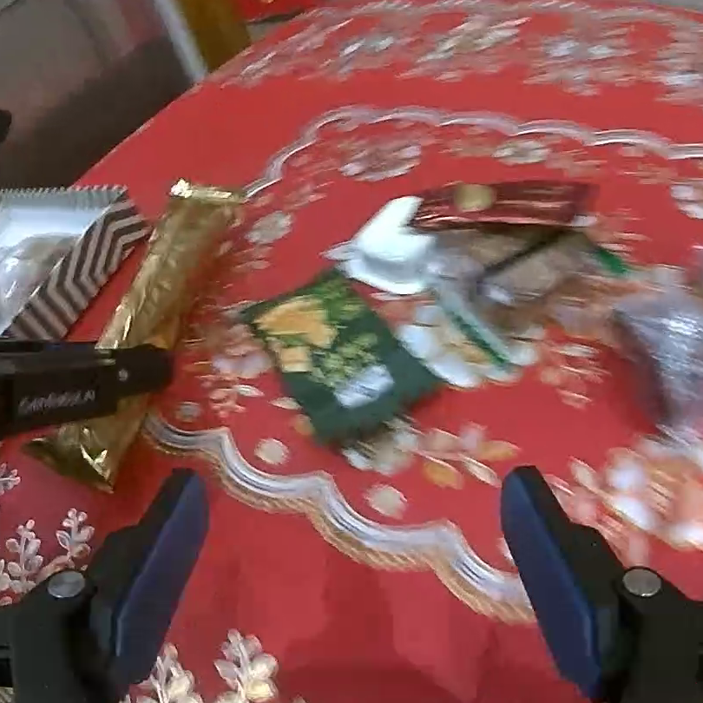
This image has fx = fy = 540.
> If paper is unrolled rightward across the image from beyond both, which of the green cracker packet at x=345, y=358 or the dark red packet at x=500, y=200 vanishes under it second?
The dark red packet.
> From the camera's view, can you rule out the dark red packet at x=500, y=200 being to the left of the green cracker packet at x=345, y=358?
Yes.
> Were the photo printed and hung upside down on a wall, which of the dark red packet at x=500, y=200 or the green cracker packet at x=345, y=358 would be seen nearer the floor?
The dark red packet.
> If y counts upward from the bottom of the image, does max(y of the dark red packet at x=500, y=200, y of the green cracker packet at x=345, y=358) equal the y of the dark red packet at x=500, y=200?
Yes.
